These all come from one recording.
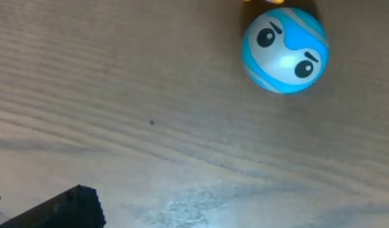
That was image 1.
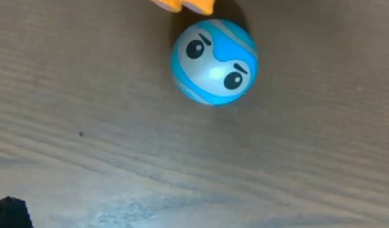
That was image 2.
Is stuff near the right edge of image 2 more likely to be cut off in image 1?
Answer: yes
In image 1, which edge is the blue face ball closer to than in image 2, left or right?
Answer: right
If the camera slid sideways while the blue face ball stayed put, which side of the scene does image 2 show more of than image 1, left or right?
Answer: right
